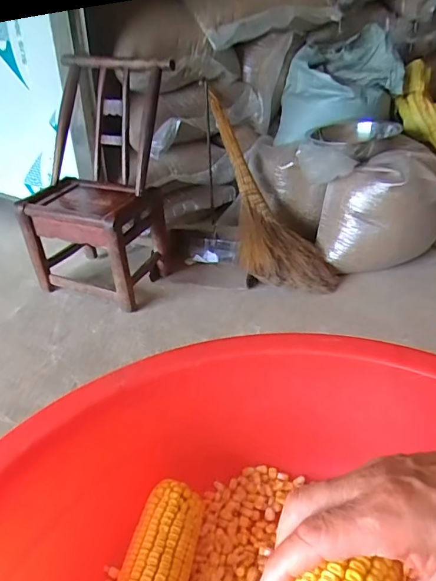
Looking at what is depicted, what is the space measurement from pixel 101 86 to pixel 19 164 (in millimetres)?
649

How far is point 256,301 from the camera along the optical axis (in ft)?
4.502

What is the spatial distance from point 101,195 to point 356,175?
0.752 metres

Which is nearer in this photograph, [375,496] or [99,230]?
[375,496]

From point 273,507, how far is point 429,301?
1.088 meters

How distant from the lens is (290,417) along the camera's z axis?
1.466 ft

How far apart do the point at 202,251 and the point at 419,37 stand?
1.235m

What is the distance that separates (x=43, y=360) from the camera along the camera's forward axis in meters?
1.147

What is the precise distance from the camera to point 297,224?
1.568m

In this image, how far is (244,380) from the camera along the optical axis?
1.421 ft

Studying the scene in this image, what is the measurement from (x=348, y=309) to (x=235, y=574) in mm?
1063

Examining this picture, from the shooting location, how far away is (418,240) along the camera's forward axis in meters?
1.470

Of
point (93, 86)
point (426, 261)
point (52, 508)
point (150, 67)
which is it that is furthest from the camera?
point (426, 261)

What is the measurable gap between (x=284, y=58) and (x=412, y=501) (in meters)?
1.576

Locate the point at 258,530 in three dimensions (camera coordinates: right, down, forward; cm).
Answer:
(3.7, 21.8, 41.6)

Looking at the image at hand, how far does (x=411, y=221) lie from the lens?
139.3 centimetres

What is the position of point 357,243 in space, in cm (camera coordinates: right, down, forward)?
(42.2, -14.1, 138.3)

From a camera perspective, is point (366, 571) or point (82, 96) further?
point (82, 96)

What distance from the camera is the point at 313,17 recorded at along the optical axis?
1.420 metres

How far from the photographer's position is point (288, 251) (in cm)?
139.7

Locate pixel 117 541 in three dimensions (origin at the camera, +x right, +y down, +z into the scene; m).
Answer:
(-0.091, 0.229, 0.417)

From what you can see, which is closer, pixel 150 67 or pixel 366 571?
pixel 366 571

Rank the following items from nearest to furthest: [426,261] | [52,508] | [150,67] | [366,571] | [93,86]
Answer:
[366,571] → [52,508] → [150,67] → [93,86] → [426,261]
